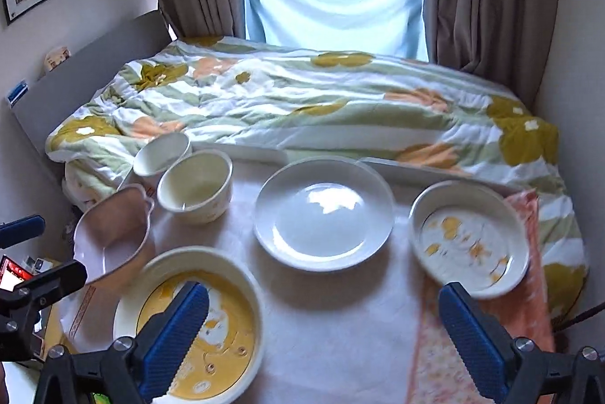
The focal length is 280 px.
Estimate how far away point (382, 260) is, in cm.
33.0
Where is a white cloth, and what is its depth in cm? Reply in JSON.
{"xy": [343, 358], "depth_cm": 25.6}
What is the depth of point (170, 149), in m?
0.452
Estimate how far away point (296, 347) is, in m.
0.266
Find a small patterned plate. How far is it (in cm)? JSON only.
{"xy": [468, 239], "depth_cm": 33.7}
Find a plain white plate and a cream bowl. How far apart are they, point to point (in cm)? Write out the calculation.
Plain white plate: pixel (323, 215), depth ≈ 37.7 cm
Cream bowl: pixel (196, 186), depth ≈ 40.1 cm
Difference across the image ≈ 20.4 cm
Depth difference = 40.1 - 37.7 = 2.4 cm
Distance = √(difference across the image² + depth difference²) = √(20.4² + 2.4²) = 20.5 cm
